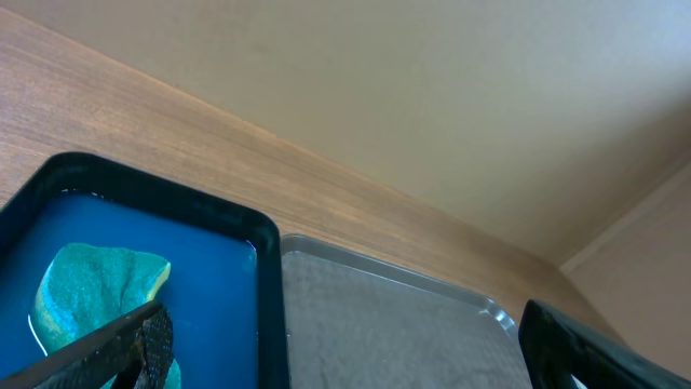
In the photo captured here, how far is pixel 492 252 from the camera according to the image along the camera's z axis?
785mm

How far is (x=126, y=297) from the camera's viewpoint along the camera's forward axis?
21.6 centimetres

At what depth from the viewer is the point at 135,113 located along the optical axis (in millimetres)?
429

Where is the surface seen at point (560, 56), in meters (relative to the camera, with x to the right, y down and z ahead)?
(0.385, -0.249, 0.623)

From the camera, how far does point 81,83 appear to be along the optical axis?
41.4 cm

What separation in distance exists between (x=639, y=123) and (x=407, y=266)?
2.109 ft

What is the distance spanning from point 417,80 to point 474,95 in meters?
0.119

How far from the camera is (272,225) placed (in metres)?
0.341

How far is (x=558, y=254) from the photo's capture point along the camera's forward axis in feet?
3.215

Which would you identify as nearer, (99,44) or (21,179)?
(21,179)

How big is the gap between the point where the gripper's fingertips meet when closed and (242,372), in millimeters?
194

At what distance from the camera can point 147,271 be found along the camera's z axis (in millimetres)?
236

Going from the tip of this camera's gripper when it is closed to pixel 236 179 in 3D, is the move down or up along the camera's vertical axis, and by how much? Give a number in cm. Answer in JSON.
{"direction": "up", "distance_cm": 5.3}

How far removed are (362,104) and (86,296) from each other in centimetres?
49.9

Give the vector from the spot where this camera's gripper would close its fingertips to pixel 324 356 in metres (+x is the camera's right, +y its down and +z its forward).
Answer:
(-0.018, 0.107, 0.211)

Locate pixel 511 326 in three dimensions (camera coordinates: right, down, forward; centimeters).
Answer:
(25.2, 20.0, 53.1)

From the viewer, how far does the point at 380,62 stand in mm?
575

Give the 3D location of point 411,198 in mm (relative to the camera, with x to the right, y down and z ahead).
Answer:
(141, 6, 756)

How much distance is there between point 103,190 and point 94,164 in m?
0.024

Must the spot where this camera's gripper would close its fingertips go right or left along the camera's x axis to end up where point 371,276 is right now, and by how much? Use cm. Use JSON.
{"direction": "right", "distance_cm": 3.3}

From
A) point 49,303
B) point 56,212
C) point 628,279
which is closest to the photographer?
point 49,303

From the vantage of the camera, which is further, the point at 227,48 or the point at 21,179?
the point at 227,48

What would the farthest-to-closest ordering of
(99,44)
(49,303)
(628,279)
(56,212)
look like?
1. (628,279)
2. (99,44)
3. (56,212)
4. (49,303)

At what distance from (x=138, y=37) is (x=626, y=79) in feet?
2.828

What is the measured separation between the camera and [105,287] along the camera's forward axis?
8.42 inches

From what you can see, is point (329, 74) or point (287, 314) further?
point (329, 74)

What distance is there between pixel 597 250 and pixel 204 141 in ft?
3.342
